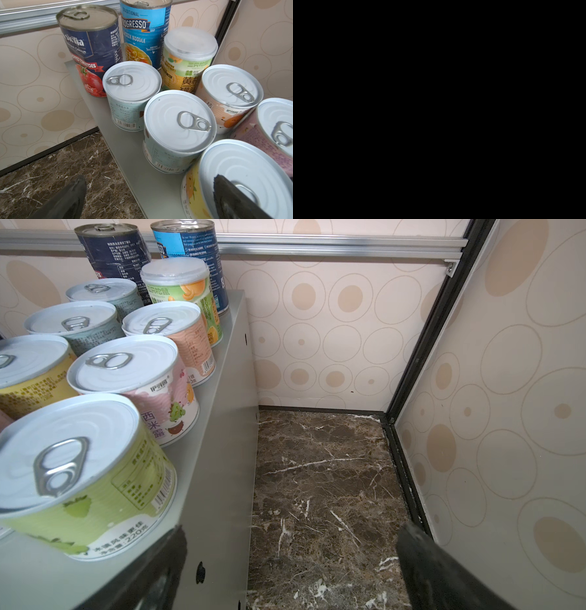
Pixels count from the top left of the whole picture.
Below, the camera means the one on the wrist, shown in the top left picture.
lateral move to align with the yellow can at pixel <247, 183>:
0.077 meters to the right
sideways move to the navy-red can at pixel <90, 49>:
0.072 meters to the left
range to the blue-yellow can at pixel <144, 29> from gripper tips:
0.202 meters
the navy-red can at pixel <90, 49> ahead of fingertips along the tool axis:
0.115 meters
